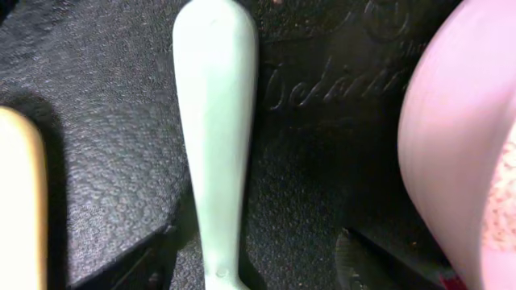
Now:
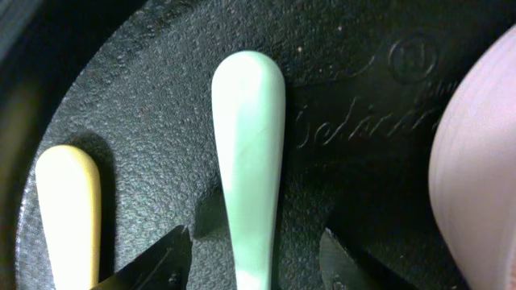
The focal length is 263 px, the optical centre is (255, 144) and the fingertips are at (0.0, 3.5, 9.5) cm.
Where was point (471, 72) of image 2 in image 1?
[439, 32]
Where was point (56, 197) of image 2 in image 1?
out of view
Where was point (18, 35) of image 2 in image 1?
out of view
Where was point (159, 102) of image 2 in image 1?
[114, 57]
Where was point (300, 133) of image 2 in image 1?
[273, 92]
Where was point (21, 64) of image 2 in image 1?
out of view
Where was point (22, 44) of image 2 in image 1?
out of view
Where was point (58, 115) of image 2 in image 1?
out of view
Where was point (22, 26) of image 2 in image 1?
out of view
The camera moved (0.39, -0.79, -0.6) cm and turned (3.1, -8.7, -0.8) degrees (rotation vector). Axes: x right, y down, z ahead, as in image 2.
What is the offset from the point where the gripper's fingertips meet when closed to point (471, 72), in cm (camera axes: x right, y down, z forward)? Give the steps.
Same point in image 1: (439, 32)
Lens distortion: small
Without the rotation = (439, 32) rotated by (-3.1, 8.7, 0.8) degrees = (502, 38)
Disparity in y = 38 − 72 = -34 px
Pixels from centre = 38 − 144 = -106 px
Depth = (focal length × move down − pixels from centre × move ahead) / disparity = (263 × (-0.79) − (-106) × (-0.6)) / (-34) = (-207.77 − 63.6) / (-34) = -271.37 / (-34) = 8.0 cm
Right of the camera = (x − centre x) × depth / focal length = (471 − 255) × 8.0 / 263 = 6.6 cm
Down from the camera = (y − centre y) × depth / focal length = (72 − 144) × 8.0 / 263 = -2.2 cm
Offset = (right, down, depth) − fingertips = (6.6, -2.2, 8.0) − (0.0, 3.5, 9.5) = (6.6, -5.7, -1.5) cm
Between the fingers? no
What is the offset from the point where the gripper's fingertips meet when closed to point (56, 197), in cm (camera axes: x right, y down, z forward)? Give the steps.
Same point in image 1: out of view, so can't triangulate
Depth by eye ≈ 9.6 cm
Right of the camera = (x − centre x) × depth / focal length = (56 − 255) × 9.6 / 263 = -7.3 cm
Down from the camera = (y − centre y) × depth / focal length = (197 − 144) × 9.6 / 263 = 1.9 cm
Offset = (right, down, depth) − fingertips = (-7.3, 1.9, 9.6) − (0.0, 3.5, 9.5) = (-7.3, -1.6, 0.1) cm
Between the fingers? no
